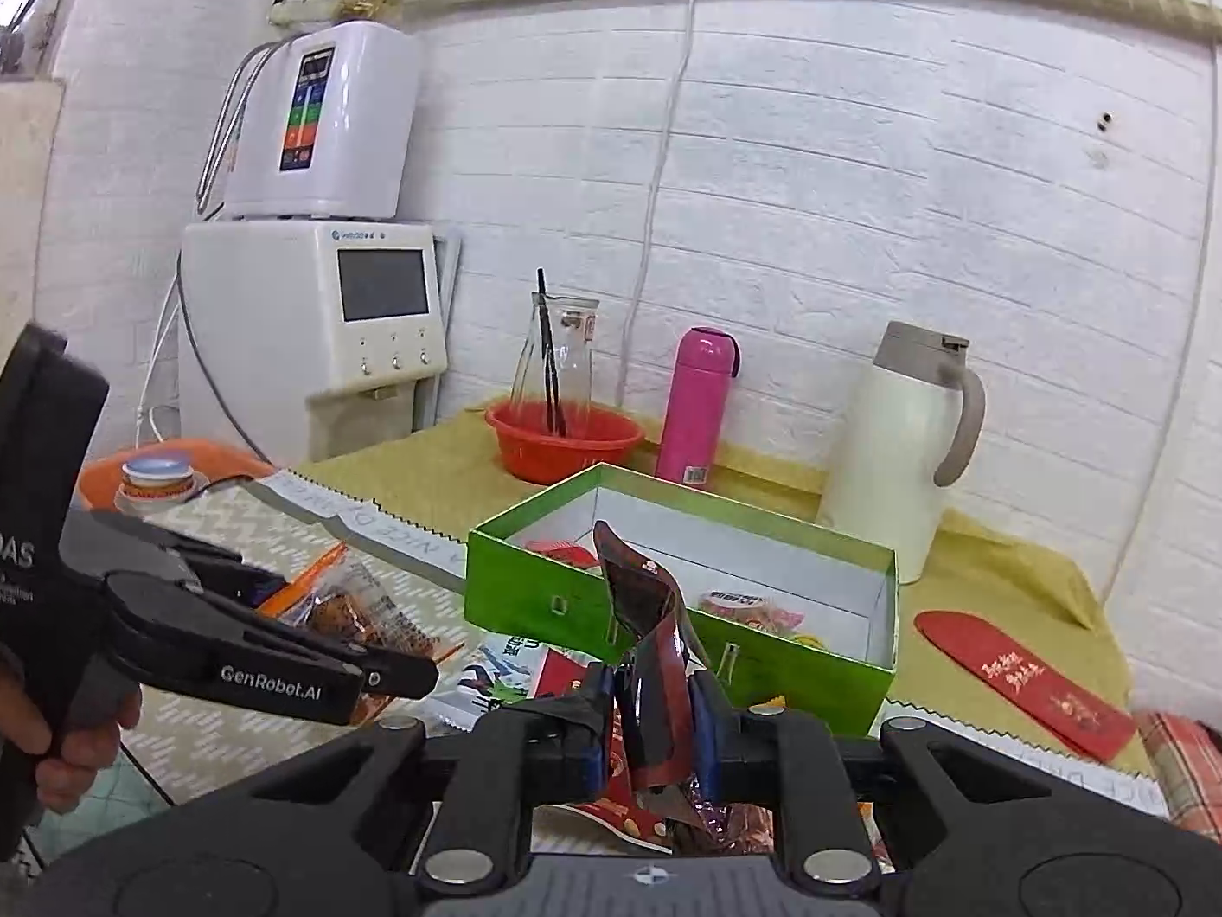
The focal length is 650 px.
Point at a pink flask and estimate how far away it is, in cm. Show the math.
Location: (710, 358)
Opposite edges: (669, 400), (724, 411)
Span in pixels = √((724 − 669)² + (411 − 400)²) = 56 px
Real span ≈ 6.3 cm
Depth = focal length × real span / span in pixels = 650 × 6.3 / 56 = 73.1 cm
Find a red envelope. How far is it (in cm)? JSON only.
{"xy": [1080, 717], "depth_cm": 43.2}
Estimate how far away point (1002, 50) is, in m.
0.52
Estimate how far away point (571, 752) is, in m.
0.09
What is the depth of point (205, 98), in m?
0.74
